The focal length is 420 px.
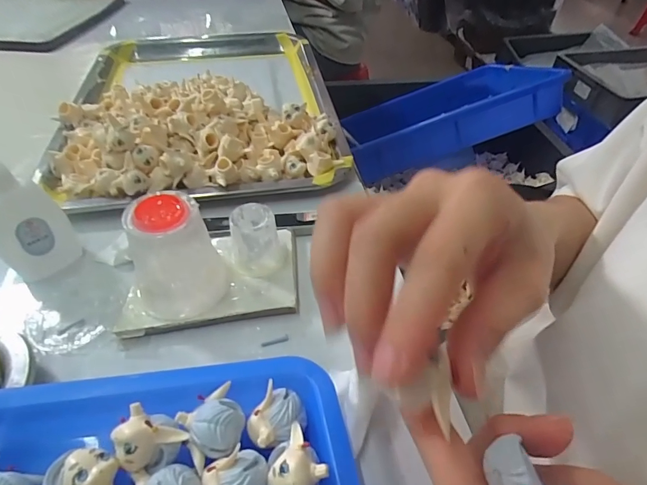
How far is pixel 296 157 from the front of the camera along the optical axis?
1.155ft

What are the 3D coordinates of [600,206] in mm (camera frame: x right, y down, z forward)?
(184, -24, 277)

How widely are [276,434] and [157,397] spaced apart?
0.188 feet

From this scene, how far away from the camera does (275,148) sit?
0.370 m

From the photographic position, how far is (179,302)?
258 mm

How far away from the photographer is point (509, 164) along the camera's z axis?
773mm

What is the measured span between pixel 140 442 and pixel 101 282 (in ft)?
0.473

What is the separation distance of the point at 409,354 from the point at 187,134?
29.0cm

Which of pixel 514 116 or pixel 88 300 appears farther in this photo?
pixel 514 116

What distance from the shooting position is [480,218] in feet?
0.467

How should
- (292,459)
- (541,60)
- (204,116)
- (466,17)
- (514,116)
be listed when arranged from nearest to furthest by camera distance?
(292,459), (204,116), (514,116), (541,60), (466,17)

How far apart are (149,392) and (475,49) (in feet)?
8.686

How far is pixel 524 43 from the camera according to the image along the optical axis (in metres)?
2.034

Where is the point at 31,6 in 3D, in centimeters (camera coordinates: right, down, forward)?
(-51.4, -41.6, 73.6)

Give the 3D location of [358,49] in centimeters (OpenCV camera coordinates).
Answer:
(9.4, -51.8, 112.1)

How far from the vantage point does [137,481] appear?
0.172m

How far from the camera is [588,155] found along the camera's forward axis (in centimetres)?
30.2

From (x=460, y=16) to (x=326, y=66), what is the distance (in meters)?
1.814

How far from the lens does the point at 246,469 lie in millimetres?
172

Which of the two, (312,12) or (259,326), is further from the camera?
(312,12)

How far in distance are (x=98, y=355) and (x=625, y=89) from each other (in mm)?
2028

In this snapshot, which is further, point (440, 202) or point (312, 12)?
point (312, 12)

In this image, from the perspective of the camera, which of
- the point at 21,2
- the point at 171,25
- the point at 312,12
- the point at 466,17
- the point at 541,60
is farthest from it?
the point at 466,17
